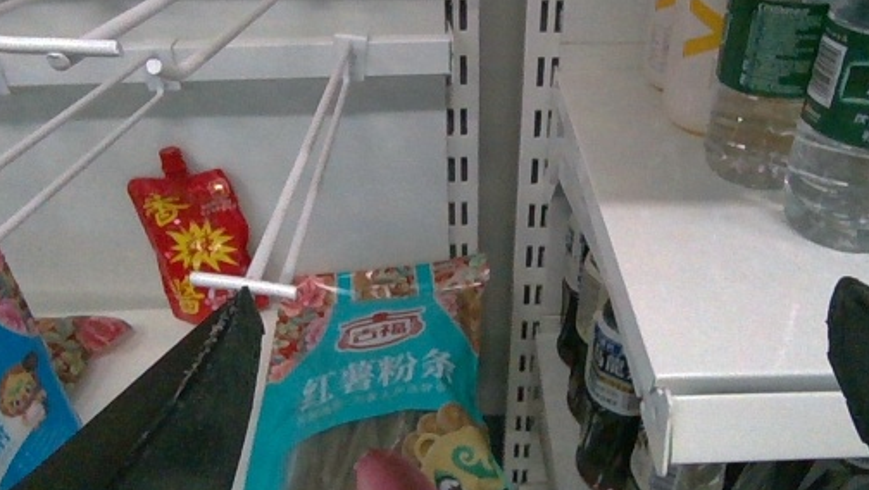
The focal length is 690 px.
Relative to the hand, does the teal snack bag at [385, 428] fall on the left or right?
Left

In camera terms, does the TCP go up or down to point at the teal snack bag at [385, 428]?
Down

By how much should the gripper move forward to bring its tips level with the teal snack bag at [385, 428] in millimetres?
Roughly 257 millimeters

